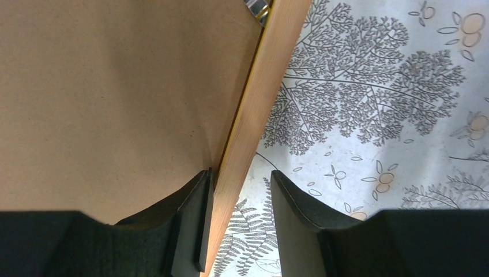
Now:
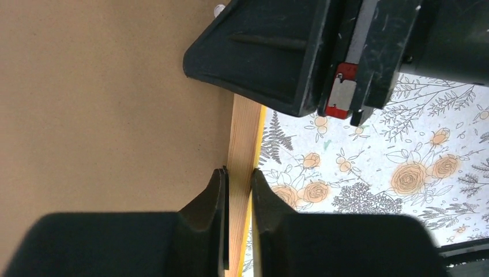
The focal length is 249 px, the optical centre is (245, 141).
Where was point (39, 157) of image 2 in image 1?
out of view
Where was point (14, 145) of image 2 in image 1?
out of view
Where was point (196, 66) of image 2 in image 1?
moved
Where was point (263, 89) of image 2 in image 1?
moved
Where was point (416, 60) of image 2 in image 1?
moved
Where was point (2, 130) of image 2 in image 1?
out of view
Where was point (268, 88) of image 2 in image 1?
moved
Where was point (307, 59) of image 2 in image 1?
moved
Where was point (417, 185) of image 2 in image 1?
out of view
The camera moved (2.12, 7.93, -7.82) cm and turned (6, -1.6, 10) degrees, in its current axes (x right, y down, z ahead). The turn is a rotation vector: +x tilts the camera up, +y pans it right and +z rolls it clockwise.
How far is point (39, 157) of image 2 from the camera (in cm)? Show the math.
Same point in image 1: out of view, so can't triangulate
Depth by eye ~ 18.8 cm
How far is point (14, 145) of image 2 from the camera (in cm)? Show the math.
Same point in image 1: out of view, so can't triangulate
Depth by eye ~ 18.7 cm
